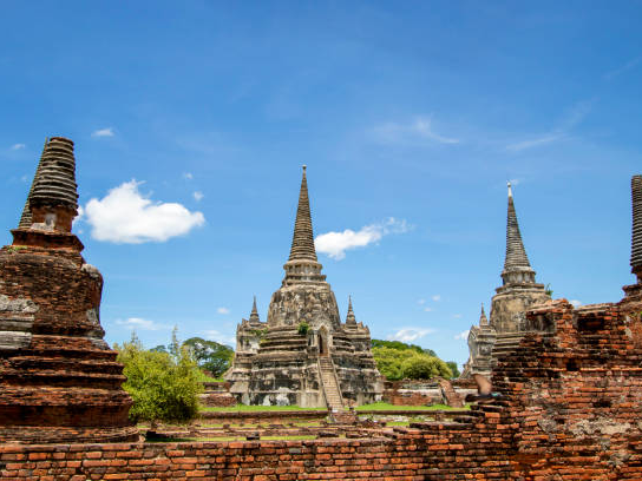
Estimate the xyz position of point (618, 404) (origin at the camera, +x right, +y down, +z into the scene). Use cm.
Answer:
(472, 261, 927)

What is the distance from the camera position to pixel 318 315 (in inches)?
1667

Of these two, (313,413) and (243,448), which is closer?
(243,448)

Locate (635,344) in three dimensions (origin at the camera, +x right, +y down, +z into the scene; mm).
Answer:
(5254, 1746, 9778)

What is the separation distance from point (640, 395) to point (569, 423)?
4.65ft

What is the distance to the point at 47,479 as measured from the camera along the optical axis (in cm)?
737

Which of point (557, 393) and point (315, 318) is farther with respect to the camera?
point (315, 318)

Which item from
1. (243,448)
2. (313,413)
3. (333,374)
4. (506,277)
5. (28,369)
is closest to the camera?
(243,448)

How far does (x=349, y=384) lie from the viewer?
3920 cm

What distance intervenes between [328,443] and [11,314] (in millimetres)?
9329

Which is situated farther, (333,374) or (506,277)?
(506,277)

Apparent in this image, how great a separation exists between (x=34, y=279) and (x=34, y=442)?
4.15m

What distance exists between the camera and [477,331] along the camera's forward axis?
50.6m

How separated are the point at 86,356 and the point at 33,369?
4.04ft

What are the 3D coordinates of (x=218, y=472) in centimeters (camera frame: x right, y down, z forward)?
(-139, 316, 786)

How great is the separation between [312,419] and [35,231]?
1954 cm

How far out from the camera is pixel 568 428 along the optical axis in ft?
29.5

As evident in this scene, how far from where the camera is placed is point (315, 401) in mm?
36812

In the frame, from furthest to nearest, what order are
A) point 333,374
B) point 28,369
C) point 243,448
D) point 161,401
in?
1. point 333,374
2. point 161,401
3. point 28,369
4. point 243,448

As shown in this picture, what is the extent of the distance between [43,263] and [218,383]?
28.5 metres

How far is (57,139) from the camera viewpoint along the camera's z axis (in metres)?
17.2

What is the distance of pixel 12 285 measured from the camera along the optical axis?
46.4 ft

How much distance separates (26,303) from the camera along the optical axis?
45.9 ft
